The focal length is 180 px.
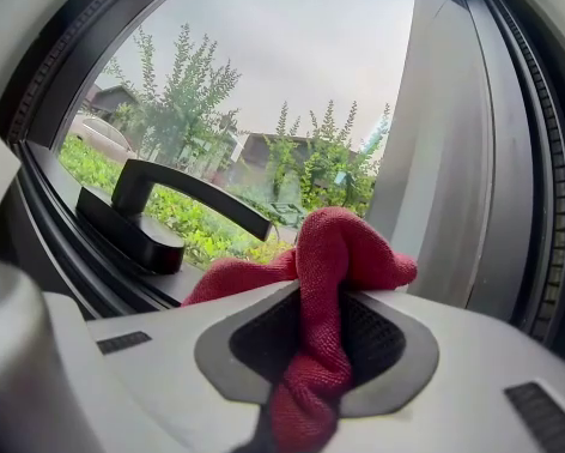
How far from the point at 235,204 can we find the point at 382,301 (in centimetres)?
9.0

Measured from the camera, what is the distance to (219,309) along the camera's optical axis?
7.4 cm

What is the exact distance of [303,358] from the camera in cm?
9.2

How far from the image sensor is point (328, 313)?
0.290ft

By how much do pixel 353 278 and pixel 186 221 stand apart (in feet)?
2.369

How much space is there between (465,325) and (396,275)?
50 millimetres

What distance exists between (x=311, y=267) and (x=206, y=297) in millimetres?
64

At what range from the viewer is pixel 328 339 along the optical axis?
0.285 feet

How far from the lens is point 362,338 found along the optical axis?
7.8cm

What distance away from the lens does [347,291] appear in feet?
0.295

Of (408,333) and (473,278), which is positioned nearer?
(408,333)

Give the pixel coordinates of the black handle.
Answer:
[135,187]

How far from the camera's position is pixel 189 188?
4.19 inches

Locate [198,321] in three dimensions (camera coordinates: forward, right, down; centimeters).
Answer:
(6.4, -3.2, 3.5)

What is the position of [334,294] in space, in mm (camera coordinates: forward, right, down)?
(90, 26, 36)

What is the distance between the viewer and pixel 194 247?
1.697 ft

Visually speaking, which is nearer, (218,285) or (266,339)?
(266,339)

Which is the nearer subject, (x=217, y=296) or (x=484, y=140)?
(x=217, y=296)
